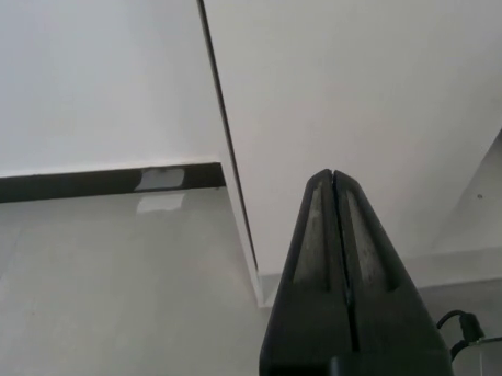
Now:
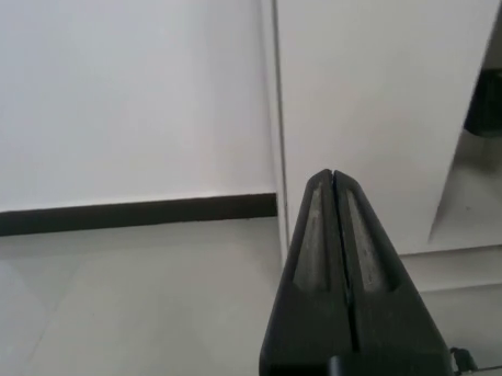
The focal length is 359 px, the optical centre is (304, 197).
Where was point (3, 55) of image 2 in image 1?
out of view
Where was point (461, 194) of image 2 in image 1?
[477, 177]
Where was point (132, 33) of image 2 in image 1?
out of view
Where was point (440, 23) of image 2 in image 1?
out of view
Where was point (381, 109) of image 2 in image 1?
[392, 103]
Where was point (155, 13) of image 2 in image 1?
out of view
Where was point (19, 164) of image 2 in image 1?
out of view
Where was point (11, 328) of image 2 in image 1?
out of view
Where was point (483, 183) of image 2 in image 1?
out of view
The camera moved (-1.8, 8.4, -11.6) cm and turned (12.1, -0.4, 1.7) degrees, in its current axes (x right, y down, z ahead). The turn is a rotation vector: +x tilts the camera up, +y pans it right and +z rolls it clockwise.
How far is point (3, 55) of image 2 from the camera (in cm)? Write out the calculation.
Match in image 1: out of view, so can't triangulate
Estimated depth ≈ 54.5 cm
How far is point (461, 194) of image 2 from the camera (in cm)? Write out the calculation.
Match in image 1: (477, 177)
Lens distortion: small
Without the rotation = (477, 177) rotated by (-12.1, 0.4, -1.7) degrees = (482, 248)
Parallax in y = 248 − 194 = 54 px
Pixels from centre = 248 − 197 = 51 px
Depth = (focal length × move down − pixels from centre × move ahead) / parallax = (359 × 8.4 − 51 × (-11.6)) / 54 = (3015.6 − (-591.6)) / 54 = 3607.2 / 54 = 66.8 cm
